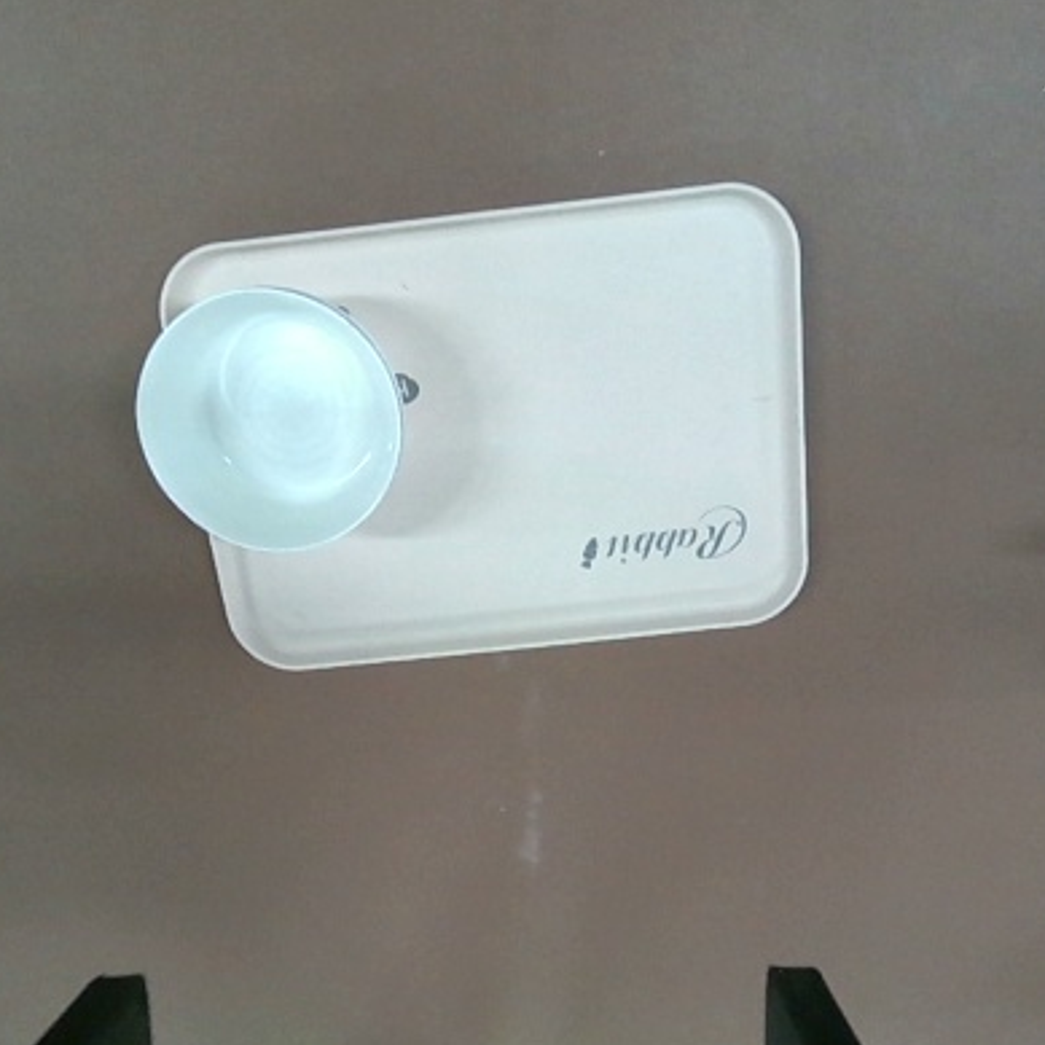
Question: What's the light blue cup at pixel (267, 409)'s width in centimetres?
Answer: Approximately 11.8 centimetres.

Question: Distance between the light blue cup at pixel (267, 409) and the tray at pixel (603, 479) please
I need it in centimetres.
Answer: Approximately 17.1 centimetres.

